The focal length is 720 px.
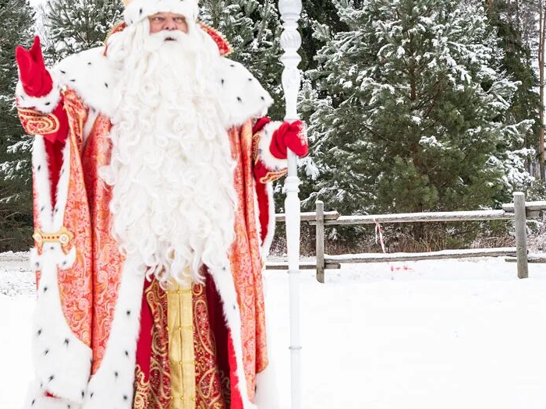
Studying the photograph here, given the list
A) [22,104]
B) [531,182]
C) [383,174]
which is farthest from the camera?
[531,182]

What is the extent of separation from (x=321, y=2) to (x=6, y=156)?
9494mm

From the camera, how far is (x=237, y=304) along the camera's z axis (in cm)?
355

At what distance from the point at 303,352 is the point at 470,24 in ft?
35.1

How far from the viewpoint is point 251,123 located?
3.81 metres

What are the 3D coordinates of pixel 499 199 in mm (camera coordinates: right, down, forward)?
(5214, -123, 16913)

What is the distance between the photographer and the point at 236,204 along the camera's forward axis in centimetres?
364

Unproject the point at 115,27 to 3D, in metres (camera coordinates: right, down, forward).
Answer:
(-0.85, -0.95, 3.86)

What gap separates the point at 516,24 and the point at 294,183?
945 inches

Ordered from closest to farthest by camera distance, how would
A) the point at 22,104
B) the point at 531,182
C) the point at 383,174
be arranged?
the point at 22,104 < the point at 383,174 < the point at 531,182

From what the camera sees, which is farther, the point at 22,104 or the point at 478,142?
the point at 478,142

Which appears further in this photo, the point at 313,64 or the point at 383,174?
the point at 313,64

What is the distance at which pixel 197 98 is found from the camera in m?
3.60

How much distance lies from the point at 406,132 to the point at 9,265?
8.64m

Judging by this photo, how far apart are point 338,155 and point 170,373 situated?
38.0ft

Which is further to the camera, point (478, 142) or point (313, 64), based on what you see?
point (313, 64)

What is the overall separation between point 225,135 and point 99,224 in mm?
771

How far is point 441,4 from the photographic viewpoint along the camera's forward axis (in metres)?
14.4

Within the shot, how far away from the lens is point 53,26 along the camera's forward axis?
1672cm

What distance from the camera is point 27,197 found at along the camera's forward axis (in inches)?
762

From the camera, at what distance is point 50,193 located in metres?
3.52

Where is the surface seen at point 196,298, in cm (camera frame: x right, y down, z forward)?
(-38, 47, 357)

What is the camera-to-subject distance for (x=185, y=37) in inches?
144
